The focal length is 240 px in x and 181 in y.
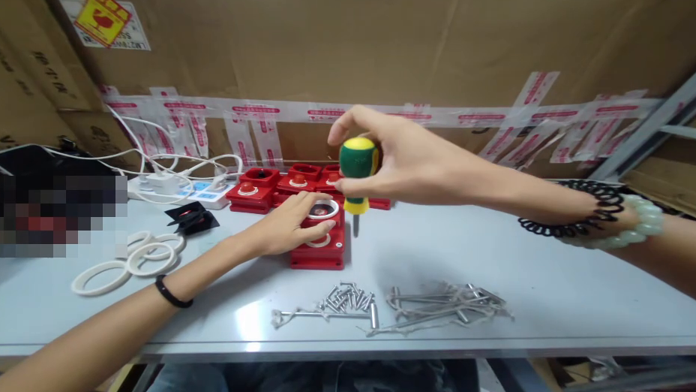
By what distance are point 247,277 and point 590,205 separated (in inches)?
12.62

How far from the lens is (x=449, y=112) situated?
0.420 meters

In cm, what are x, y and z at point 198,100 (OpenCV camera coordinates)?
(-26.1, -21.9, 38.7)

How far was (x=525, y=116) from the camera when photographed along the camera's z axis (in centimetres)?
43.9

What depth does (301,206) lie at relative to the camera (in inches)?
11.93

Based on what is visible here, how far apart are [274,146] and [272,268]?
30.4 centimetres

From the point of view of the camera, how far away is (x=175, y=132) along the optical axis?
43.4 centimetres

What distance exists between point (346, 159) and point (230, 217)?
31.1 cm

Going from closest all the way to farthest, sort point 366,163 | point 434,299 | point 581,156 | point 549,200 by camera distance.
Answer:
point 549,200, point 366,163, point 434,299, point 581,156

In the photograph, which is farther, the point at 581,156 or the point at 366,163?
the point at 581,156

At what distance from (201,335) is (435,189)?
28.3 cm

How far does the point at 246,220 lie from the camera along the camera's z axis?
39.5 centimetres

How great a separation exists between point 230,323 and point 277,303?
0.163ft

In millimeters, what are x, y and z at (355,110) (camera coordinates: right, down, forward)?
(5, -83, 173)

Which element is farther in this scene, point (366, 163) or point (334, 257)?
point (334, 257)

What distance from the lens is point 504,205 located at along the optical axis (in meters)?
0.131

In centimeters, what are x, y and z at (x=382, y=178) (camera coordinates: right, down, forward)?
(2.1, -1.5, 15.3)

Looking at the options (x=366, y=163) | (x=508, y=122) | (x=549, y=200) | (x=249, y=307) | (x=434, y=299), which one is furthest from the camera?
(x=508, y=122)

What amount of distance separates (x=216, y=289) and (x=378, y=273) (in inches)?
7.81

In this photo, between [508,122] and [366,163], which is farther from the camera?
[508,122]

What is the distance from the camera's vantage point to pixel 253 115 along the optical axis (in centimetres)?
40.3

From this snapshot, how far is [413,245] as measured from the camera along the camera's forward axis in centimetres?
35.7

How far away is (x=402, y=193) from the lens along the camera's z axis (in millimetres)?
146
